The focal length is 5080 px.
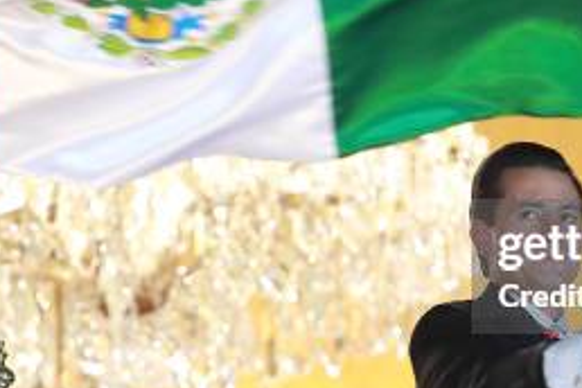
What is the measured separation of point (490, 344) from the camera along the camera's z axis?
8424 mm

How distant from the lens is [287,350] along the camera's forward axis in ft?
47.4

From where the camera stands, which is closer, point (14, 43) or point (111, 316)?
point (14, 43)

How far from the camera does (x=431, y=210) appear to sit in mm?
13866

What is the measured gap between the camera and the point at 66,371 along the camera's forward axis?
47.0 feet

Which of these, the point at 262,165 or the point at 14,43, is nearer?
the point at 14,43

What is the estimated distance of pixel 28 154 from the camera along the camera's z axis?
26.3 ft

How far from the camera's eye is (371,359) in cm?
1527

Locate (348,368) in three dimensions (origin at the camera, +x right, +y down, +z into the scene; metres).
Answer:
(0.17, 0.53, 15.27)

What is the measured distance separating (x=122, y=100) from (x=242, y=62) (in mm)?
277

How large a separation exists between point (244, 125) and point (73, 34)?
0.31 meters

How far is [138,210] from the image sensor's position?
13.4 meters

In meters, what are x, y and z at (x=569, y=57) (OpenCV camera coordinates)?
(0.44, -0.22, 8.09)

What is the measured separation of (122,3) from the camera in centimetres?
827

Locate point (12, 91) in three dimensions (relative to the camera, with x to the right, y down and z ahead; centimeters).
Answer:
(-44, -16, 800)

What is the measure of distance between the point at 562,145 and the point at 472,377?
7.01 m

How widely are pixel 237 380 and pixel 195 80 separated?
7.04 meters

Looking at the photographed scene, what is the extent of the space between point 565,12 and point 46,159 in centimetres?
87

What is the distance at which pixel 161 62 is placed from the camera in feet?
26.8

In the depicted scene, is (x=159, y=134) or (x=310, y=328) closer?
(x=159, y=134)

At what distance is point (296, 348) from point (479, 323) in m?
6.04
